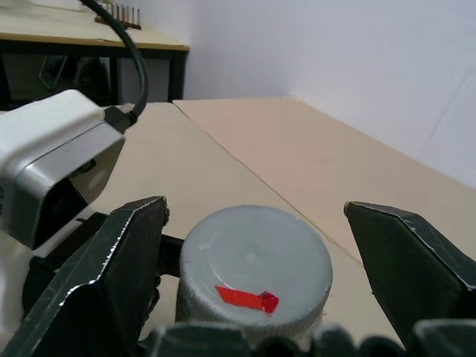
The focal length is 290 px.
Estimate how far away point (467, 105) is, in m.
0.568
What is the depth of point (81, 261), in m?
0.062
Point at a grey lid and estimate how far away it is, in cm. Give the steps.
Pixel: (255, 249)
Opposite edges: (182, 254), (331, 281)
Size in pixels = √((331 - 182)² + (281 - 254)²) = 151 px
Physical size ≈ 4.5 cm
Depth = focal length × physical size / size in pixels = 290 × 4.5 / 151 = 8.6 cm
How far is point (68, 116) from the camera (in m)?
0.113
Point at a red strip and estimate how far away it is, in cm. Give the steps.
Pixel: (265, 301)
Opposite edges: (217, 290), (276, 304)
Size in pixels = √((276 - 217)² + (304 - 290)²) = 61 px
Physical size ≈ 1.6 cm
Depth = focal length × physical size / size in pixels = 290 × 1.6 / 61 = 7.6 cm
